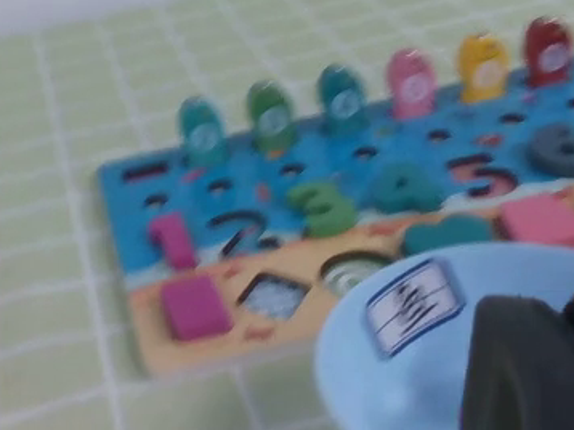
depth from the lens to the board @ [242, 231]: 449 millimetres.
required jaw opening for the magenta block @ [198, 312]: 24 millimetres.
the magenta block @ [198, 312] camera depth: 392 millimetres.
